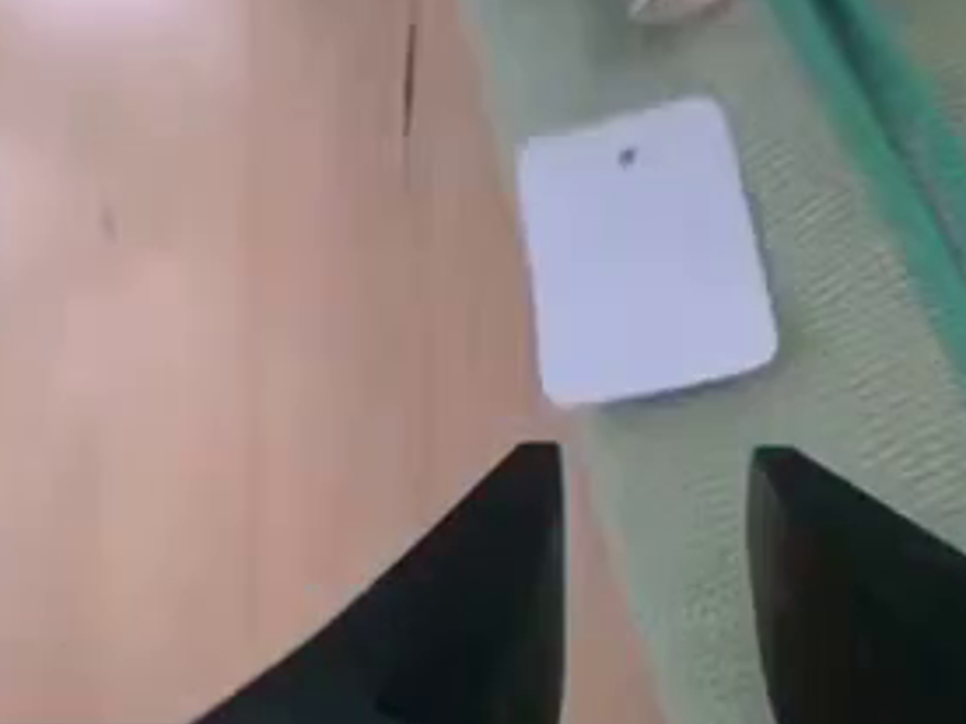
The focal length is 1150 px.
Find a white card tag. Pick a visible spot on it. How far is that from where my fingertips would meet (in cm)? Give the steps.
Where the fingertips would meet: at (685, 516), depth ≈ 10.9 cm
White card tag: at (652, 302), depth ≈ 19.2 cm
Forward = object depth - fingertip depth = 19.2 - 10.9 = 8.3 cm
Right of the fingertips ≈ 0.3 cm
Down from the fingertips ≈ -2.2 cm
Distance = √(forward² + right² + down²) = √(8.3² + 0.3² + (-2.2)²) = 8.6 cm
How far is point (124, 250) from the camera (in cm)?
26.5
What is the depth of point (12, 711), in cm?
24.4
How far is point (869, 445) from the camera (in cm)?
17.1
